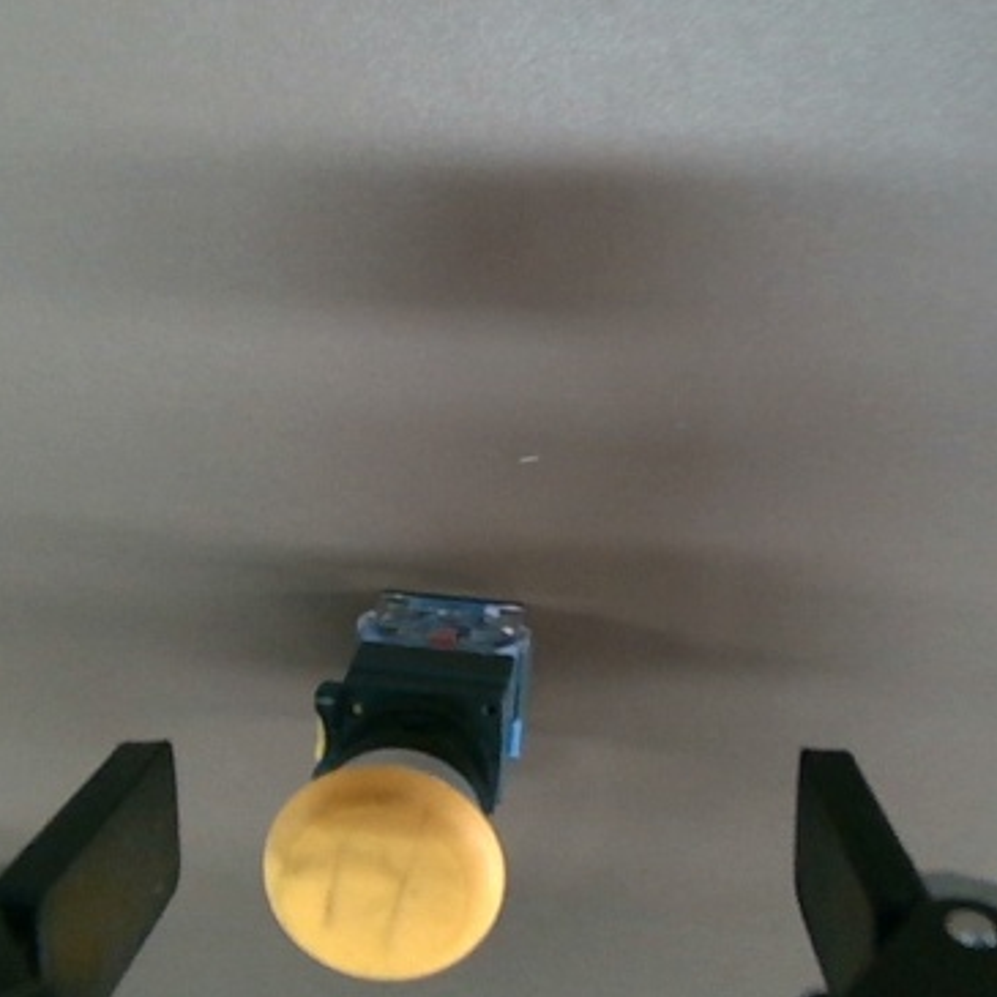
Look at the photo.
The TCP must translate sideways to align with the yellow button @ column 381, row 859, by 0.02 m left.
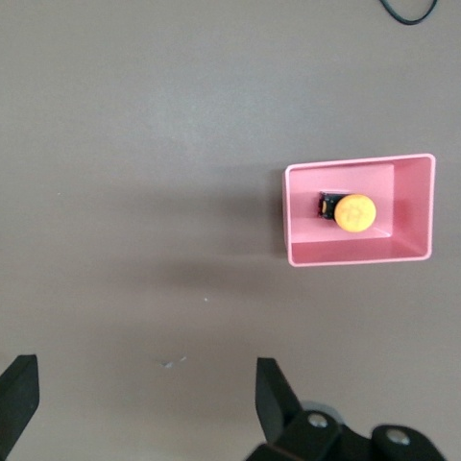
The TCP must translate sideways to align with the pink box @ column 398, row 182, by 0.27 m right.
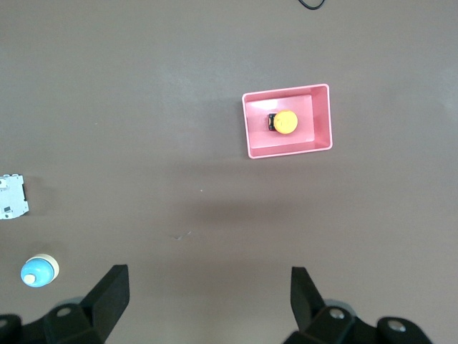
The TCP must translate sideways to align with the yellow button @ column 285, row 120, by 0.10 m right.
